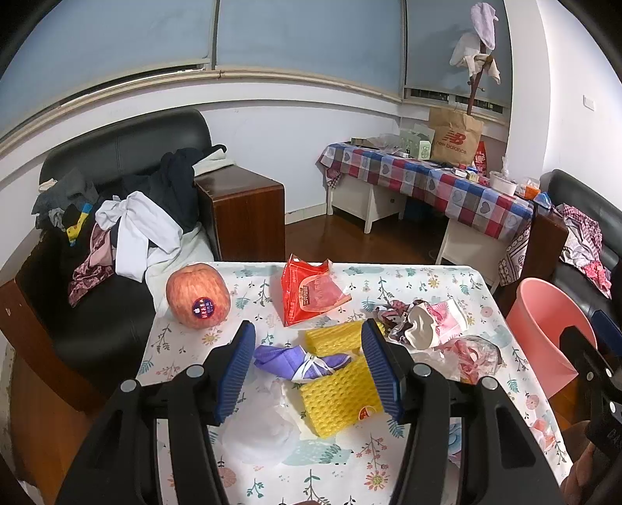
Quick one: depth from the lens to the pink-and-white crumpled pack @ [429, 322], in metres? 0.231 m
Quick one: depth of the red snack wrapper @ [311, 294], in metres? 0.308 m
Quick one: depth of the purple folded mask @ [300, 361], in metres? 0.214 m
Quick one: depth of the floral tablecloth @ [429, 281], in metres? 0.351 m
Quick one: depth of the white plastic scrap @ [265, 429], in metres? 0.171 m
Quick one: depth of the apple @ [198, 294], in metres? 0.238 m
